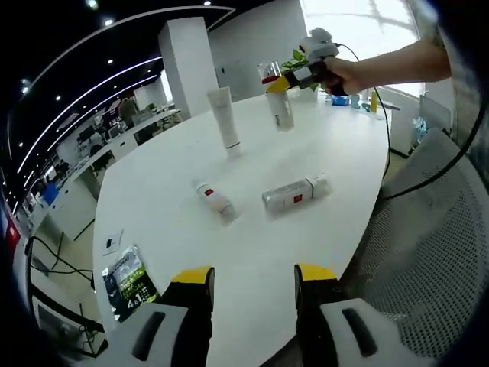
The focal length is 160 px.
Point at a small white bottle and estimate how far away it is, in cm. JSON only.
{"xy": [286, 196], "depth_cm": 24.8}
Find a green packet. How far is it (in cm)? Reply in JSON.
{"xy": [130, 287], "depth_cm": 17.6}
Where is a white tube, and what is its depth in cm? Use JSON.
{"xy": [219, 97], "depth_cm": 31.8}
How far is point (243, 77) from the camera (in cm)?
256.3
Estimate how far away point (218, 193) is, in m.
0.276
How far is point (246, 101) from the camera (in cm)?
114.2
